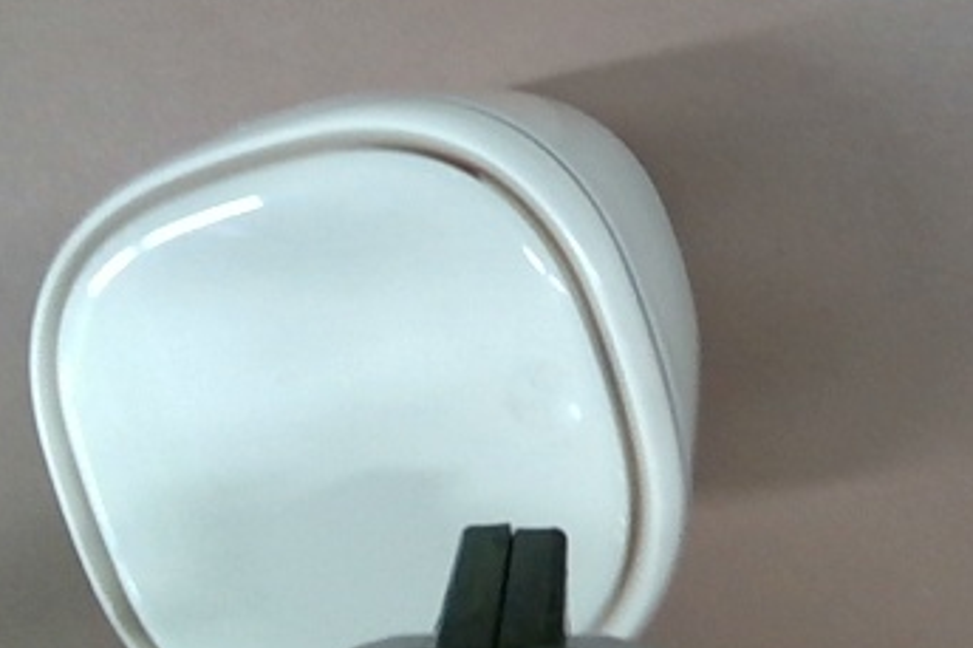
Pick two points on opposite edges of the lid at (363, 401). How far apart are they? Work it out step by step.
Actual size ≈ 12.1 cm
Edges: (55, 476), (622, 340)
Apparent size = sqrt((622 - 55)^2 + (476 - 340)^2) = 583 px
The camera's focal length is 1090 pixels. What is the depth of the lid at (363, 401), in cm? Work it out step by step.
Depth = focal length * actual size / apparent size = 1090 * 12.1 / 583 = 22.6 cm
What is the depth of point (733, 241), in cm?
33.3
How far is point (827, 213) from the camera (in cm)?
32.7
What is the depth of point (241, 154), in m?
0.214
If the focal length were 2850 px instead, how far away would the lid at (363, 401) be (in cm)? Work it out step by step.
Depth = focal length * actual size / apparent size = 2850 * 12.1 / 583 = 59.2 cm
